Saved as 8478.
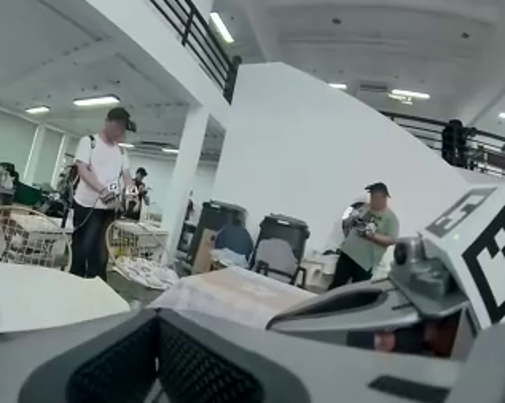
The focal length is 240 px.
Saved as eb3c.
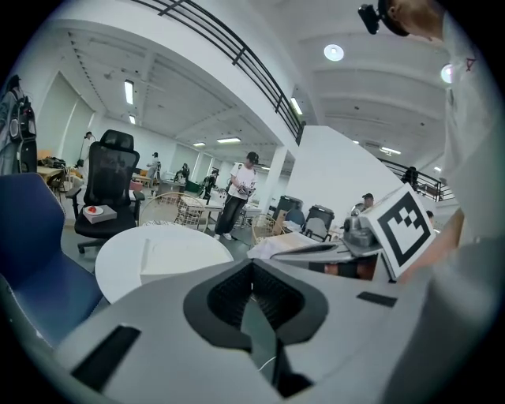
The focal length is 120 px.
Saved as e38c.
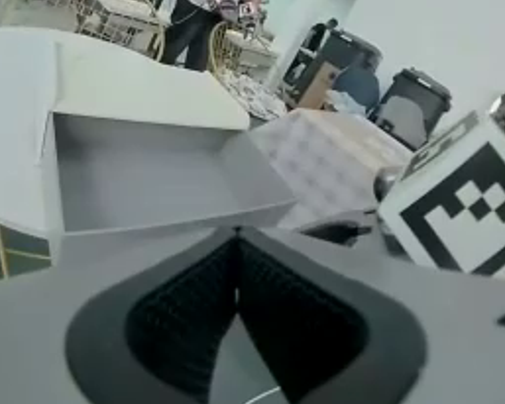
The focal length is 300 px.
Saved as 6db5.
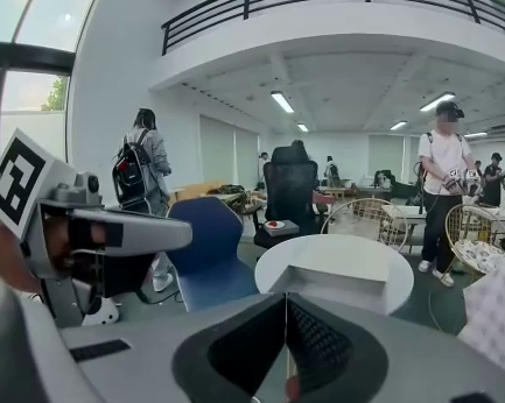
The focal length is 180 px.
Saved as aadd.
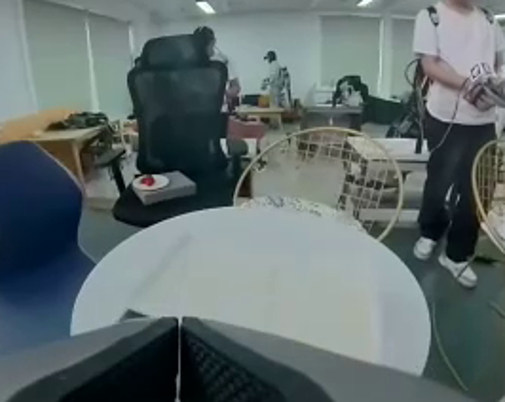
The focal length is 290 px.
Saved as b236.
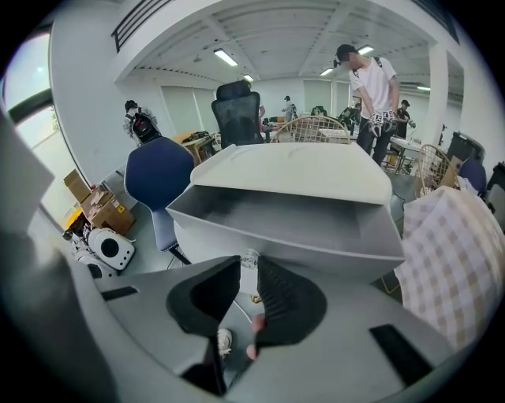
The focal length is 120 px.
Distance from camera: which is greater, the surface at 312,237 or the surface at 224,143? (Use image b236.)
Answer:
The surface at 224,143
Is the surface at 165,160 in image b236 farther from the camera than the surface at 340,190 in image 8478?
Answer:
No
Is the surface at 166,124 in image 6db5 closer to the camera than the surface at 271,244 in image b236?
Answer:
No
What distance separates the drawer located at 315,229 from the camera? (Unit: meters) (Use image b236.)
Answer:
~0.14 metres
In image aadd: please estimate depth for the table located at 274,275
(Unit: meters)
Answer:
~0.31 metres
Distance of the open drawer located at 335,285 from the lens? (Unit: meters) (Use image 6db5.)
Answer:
~0.35 metres
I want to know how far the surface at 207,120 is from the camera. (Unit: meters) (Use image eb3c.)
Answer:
~2.90 metres
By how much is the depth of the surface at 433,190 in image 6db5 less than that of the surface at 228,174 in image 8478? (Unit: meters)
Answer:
2.92 metres
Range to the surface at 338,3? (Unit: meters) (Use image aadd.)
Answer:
~4.87 metres
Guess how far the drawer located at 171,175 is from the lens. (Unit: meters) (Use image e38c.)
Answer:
~0.35 metres
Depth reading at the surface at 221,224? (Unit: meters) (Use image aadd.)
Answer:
~0.56 metres
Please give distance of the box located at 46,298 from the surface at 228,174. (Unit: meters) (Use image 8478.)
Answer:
~3.69 metres
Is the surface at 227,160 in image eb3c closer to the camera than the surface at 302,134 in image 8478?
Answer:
No
